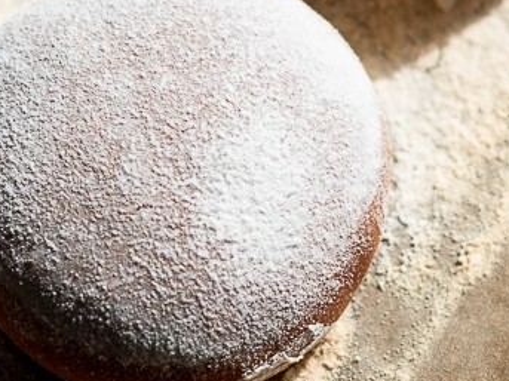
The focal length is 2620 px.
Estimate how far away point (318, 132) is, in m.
0.522
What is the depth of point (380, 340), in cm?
53.5
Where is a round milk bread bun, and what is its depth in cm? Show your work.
Pixel: (166, 181)
Opposite edges: (0, 325), (334, 31)
Size in pixels = sqrt((334 - 0)^2 + (325 - 31)^2) = 445 px
Physical size: about 8.8 cm
Distance = focal length * physical size / size in pixels = 2620 * 8.8 / 445 = 51.8 cm
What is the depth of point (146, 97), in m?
0.521
